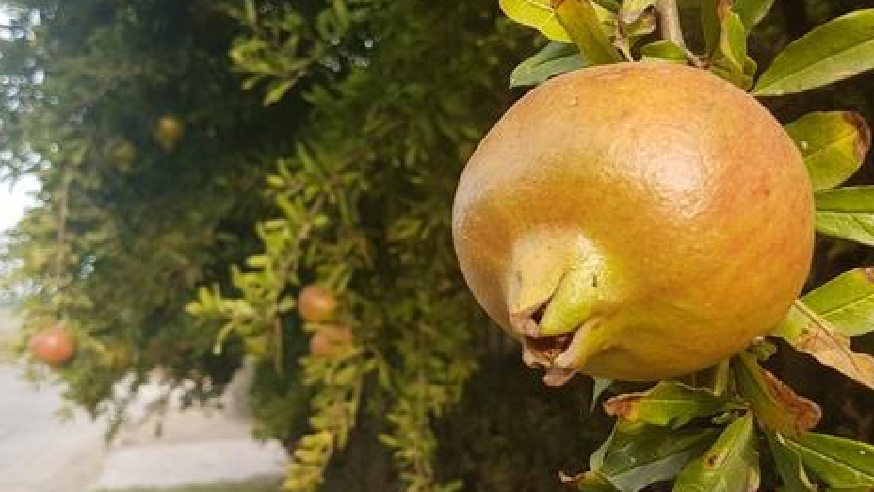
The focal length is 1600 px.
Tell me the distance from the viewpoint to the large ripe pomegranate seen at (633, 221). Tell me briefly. Around 37.3 centimeters.
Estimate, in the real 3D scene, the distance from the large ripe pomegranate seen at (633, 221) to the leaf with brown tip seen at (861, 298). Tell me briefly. The distance is about 9.8 centimeters.
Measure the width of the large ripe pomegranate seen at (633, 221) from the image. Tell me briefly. I'd say 8.4 centimeters.
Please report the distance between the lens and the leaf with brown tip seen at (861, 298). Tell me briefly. 43.7 centimeters from the camera.
